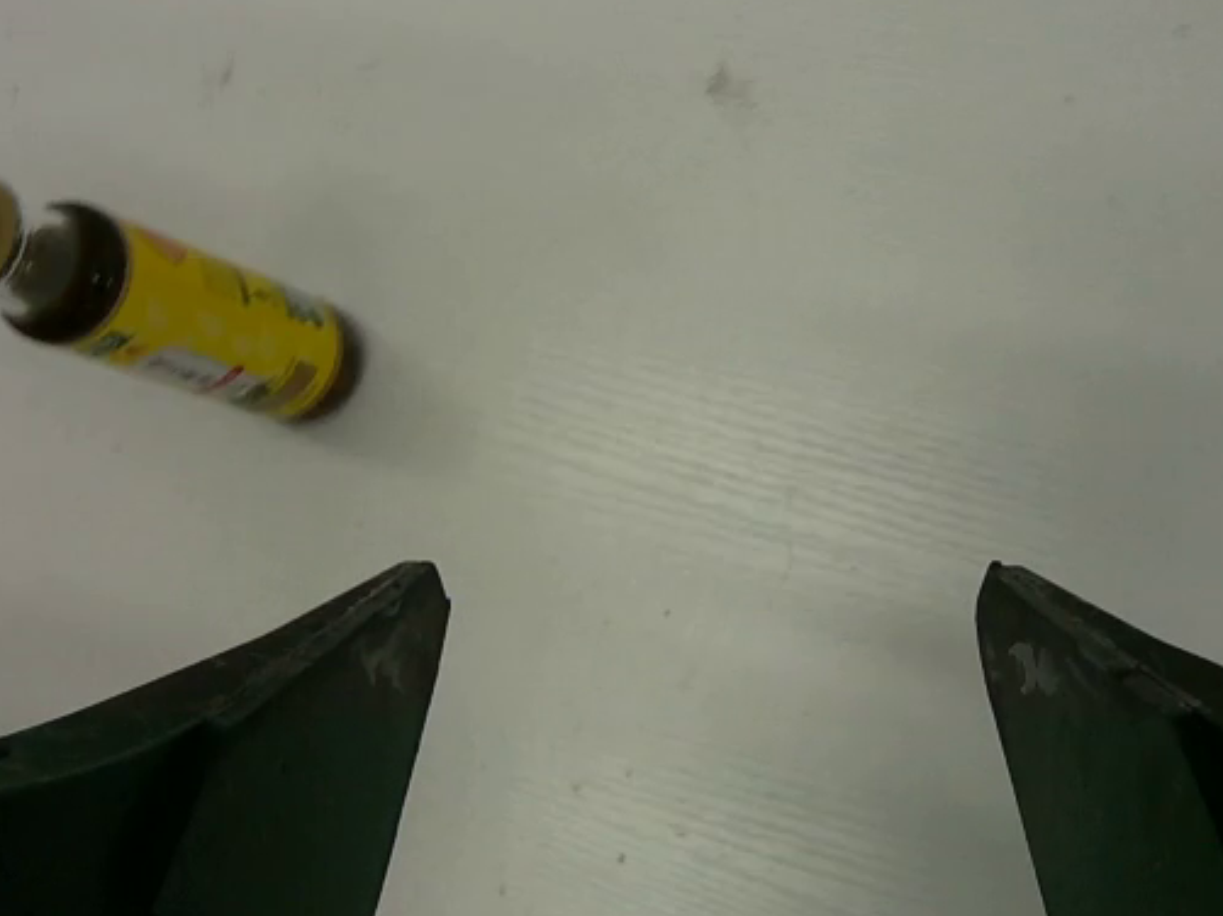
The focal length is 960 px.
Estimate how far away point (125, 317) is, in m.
0.23
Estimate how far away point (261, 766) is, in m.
0.09
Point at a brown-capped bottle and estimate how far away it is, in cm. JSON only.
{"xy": [84, 281], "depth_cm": 22.0}
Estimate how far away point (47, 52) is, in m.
0.38
